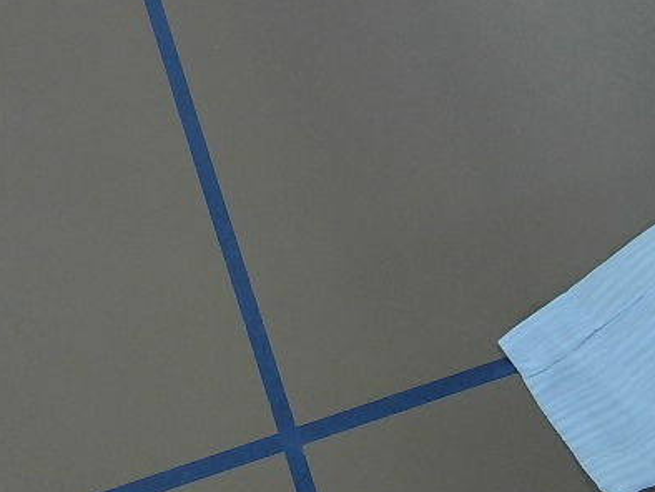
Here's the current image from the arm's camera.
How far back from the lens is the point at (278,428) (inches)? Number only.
15.9
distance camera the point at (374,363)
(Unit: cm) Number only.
41.3
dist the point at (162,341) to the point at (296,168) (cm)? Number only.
12.3
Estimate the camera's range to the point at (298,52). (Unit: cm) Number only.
46.5
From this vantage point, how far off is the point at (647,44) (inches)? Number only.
18.4
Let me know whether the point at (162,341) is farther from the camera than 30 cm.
yes
